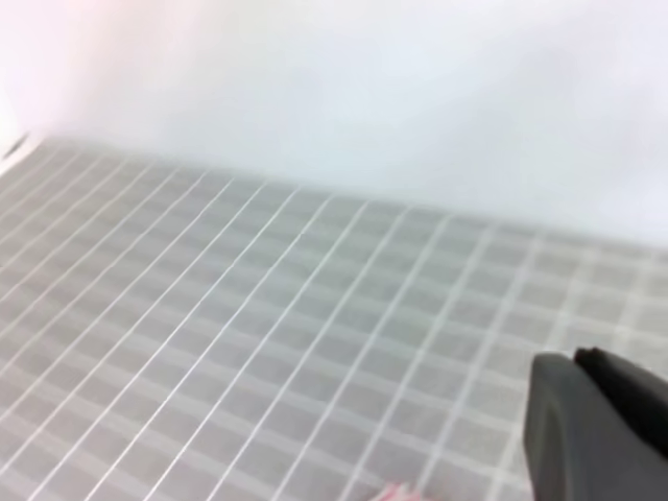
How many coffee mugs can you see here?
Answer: There are no coffee mugs in view.
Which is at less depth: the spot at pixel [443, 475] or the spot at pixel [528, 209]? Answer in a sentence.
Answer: The spot at pixel [443, 475] is closer.
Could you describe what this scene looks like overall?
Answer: A grey surface with a grid of white lines fills most of the view, with a pale, plain backdrop behind it. A dark part, probably of the gripper, pokes in at the lower right, and a bit of something pinkish shows at the bottom edge. The picture is rather blurry.
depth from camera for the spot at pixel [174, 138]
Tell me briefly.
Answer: Maybe 76.8 cm.
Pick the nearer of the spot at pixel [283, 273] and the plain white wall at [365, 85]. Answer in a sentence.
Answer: That would be the plain white wall at [365, 85].
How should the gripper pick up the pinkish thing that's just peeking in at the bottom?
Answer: Move the view down to see it first.
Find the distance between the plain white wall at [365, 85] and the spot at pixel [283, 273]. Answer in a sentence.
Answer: The distance is about 21.4 cm.
